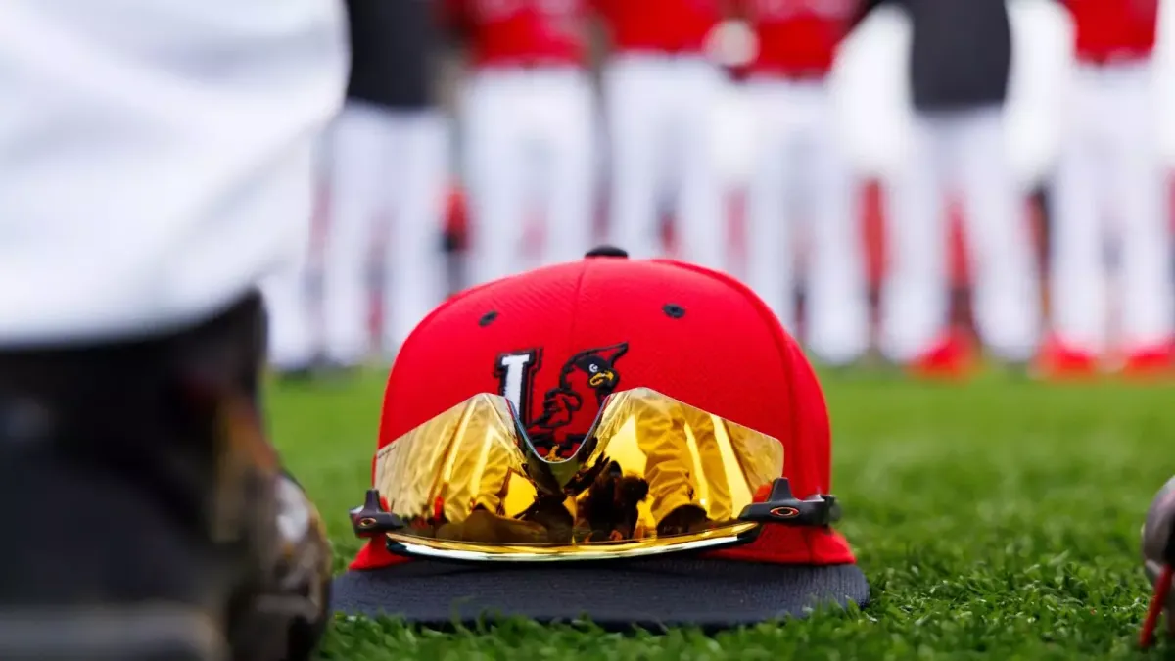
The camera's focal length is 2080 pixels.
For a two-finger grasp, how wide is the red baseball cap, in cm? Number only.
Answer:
15.8
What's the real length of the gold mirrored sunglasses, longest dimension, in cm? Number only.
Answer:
16.0
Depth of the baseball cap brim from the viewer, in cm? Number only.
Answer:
69.9
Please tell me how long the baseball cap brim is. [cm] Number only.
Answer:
18.1
